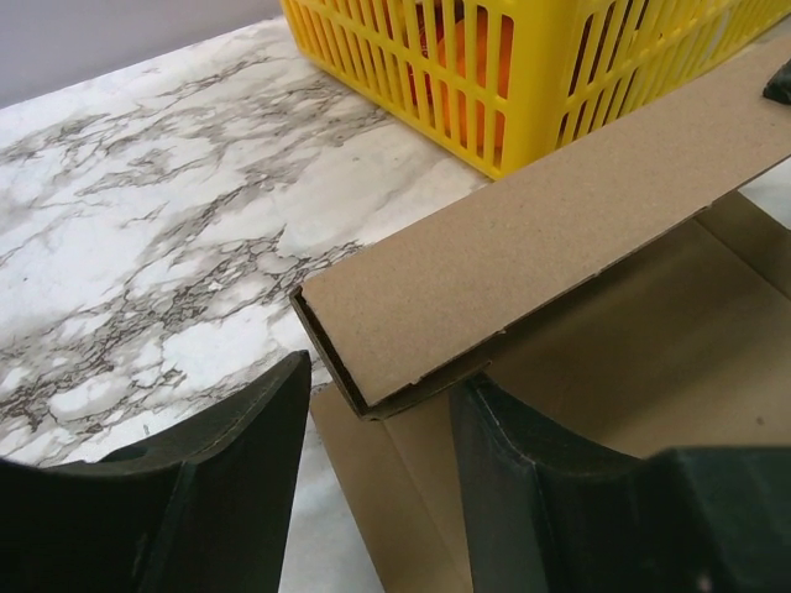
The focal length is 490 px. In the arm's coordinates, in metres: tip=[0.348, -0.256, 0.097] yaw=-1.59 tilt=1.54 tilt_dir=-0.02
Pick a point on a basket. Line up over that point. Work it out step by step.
Basket: at (408, 62)
Where the gripper would land: (378, 363)
Gap right in the picture ≈ 0.011 m
Gap up in the picture ≈ 0.212 m
Picture right, in the arm's axes = (cos(yaw), sin(yaw)) = (cos(-1.59), sin(-1.59)) = (-0.019, -1.000)
Picture up, in the arm's axes = (-sin(yaw), cos(yaw)) = (1.000, -0.019)
Move = gap right × picture right + gap up × picture up = 0.011 × (-0.019, -1.000) + 0.212 × (1.000, -0.019) = (0.212, -0.015) m
New position = tip + move = (0.348, -0.256) + (0.212, -0.015) = (0.560, -0.271) m
Length of the move = √(0.212² + (-0.015)²) = 0.213 m
Lined up before the move (within 0.02 m)? 0.213 ≥ 0.02, so no
